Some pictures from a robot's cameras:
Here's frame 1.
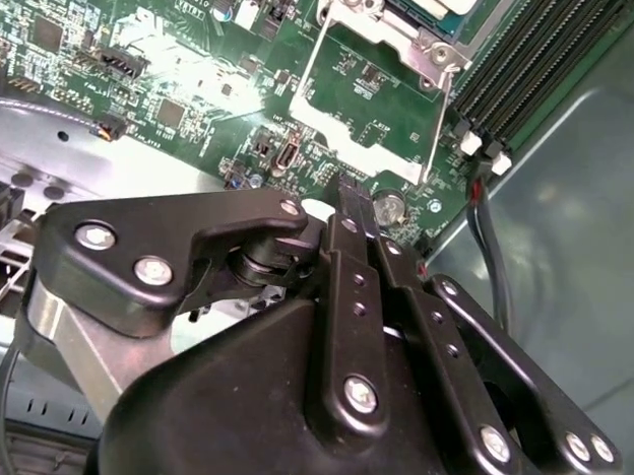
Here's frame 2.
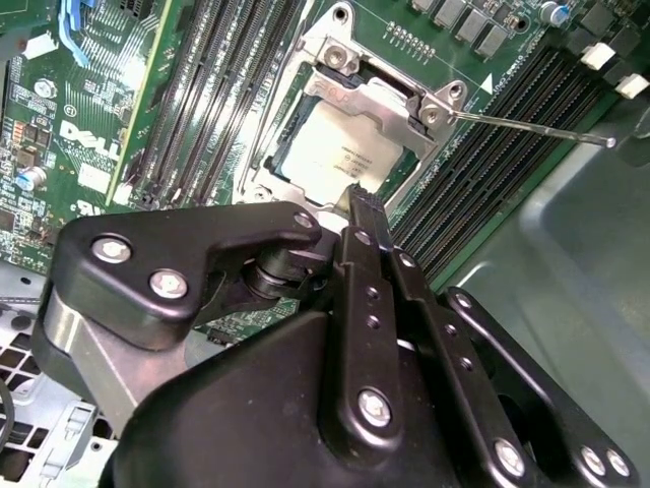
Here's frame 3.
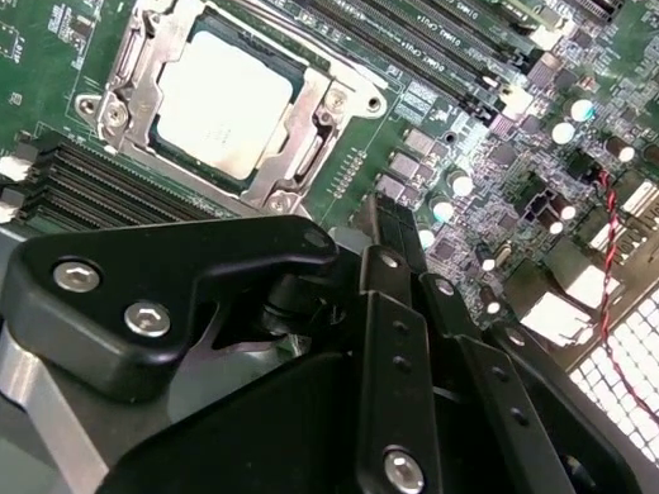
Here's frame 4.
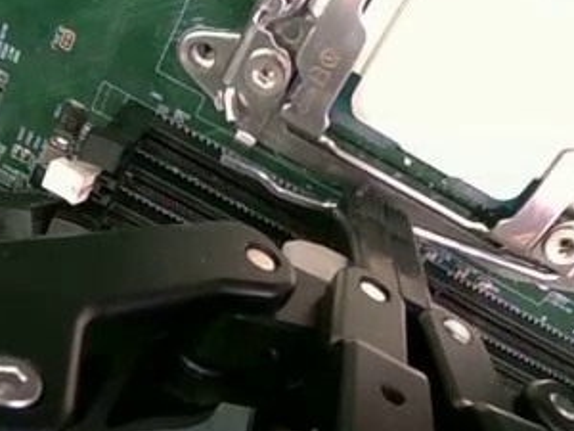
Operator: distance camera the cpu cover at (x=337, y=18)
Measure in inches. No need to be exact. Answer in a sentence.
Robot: From the lens, the cpu cover at (x=337, y=18) is about 5 inches away.
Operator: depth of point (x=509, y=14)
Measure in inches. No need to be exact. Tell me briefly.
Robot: The range from the camera to point (x=509, y=14) is 5 inches.
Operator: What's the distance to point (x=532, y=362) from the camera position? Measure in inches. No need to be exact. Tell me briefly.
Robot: The camera is separated from point (x=532, y=362) by 7 inches.
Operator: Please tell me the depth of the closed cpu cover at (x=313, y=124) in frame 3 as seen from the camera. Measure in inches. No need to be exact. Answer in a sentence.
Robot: The closed cpu cover at (x=313, y=124) in frame 3 has a depth from the camera of 7 inches.
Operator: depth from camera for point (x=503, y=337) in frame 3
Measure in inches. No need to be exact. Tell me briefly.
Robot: The depth of point (x=503, y=337) in frame 3 is 5 inches.
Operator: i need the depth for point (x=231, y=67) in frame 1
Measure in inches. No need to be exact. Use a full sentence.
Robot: The camera's distance to point (x=231, y=67) in frame 1 comes out to 7 inches.
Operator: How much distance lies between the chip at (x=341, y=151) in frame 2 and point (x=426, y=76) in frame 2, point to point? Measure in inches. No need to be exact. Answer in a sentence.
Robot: The actual distance between the chip at (x=341, y=151) in frame 2 and point (x=426, y=76) in frame 2 is close to 2 inches.
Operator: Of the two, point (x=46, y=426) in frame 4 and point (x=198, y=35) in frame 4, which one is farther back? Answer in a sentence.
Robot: When point (x=46, y=426) in frame 4 and point (x=198, y=35) in frame 4 are compared by camera distance, the farther is point (x=198, y=35) in frame 4.
